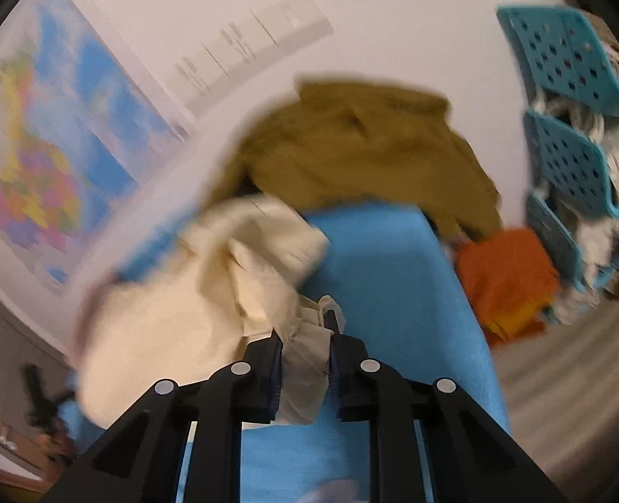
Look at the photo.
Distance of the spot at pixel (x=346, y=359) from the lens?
The estimated depth of the spot at pixel (x=346, y=359) from the camera is 83 millimetres.
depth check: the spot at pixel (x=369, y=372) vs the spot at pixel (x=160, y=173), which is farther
Comparing the spot at pixel (x=369, y=372) with the spot at pixel (x=160, y=173), the object at greater depth is the spot at pixel (x=160, y=173).
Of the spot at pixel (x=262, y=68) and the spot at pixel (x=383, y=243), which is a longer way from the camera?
Given the spot at pixel (x=262, y=68) and the spot at pixel (x=383, y=243), the farther one from the lens is the spot at pixel (x=262, y=68).
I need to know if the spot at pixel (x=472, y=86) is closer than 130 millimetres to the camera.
no
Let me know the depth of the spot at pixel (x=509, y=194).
From the viewpoint of this photo, the spot at pixel (x=509, y=194) is 419 millimetres away.
